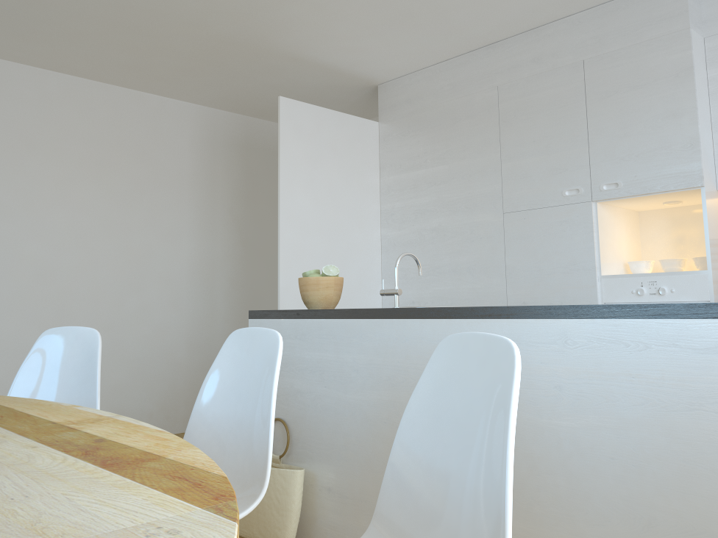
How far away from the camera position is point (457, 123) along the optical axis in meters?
4.47

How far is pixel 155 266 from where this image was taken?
5.13 metres

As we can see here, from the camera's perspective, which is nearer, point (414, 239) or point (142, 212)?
point (414, 239)

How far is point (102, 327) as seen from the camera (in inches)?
190

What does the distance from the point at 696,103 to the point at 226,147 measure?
12.2 ft

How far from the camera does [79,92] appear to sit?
477 cm

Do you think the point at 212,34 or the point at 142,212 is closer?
the point at 212,34

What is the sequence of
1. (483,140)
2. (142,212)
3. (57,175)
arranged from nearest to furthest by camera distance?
(483,140)
(57,175)
(142,212)

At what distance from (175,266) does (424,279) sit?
6.70 feet

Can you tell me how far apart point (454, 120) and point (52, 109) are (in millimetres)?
2889

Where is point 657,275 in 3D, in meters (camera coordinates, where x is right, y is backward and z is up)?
(1.59, -3.50, -0.04)

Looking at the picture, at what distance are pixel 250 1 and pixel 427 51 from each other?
4.38ft

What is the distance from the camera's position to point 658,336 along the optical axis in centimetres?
171

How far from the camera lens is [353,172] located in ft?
15.8

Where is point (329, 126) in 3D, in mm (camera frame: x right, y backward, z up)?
(-211, -4666, 1038)

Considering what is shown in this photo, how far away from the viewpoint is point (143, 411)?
502cm

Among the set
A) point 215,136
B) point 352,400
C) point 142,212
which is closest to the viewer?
point 352,400

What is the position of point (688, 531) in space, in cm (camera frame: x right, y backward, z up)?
(81, -166, -64)

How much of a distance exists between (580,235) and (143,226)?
3.24m

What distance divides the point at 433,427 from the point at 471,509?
0.19 meters

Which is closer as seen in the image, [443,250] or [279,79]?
[443,250]

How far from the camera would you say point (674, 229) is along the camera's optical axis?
3.98 metres

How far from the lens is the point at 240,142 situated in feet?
18.8
